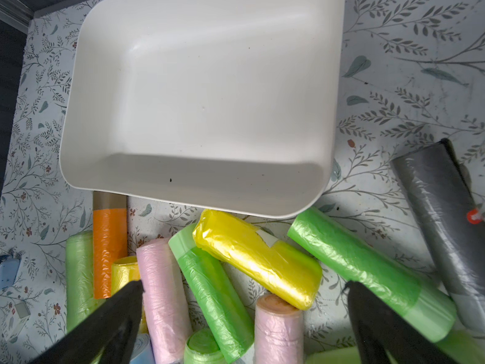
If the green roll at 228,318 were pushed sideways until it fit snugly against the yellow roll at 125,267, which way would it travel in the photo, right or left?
Left

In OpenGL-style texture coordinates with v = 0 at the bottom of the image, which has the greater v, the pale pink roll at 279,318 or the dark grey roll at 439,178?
The dark grey roll

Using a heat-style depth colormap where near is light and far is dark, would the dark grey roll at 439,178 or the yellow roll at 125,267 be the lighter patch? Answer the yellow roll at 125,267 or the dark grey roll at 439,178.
The dark grey roll

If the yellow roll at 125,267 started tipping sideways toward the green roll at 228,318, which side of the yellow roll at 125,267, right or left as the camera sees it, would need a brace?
Right

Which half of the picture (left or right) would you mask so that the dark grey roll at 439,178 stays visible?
Left

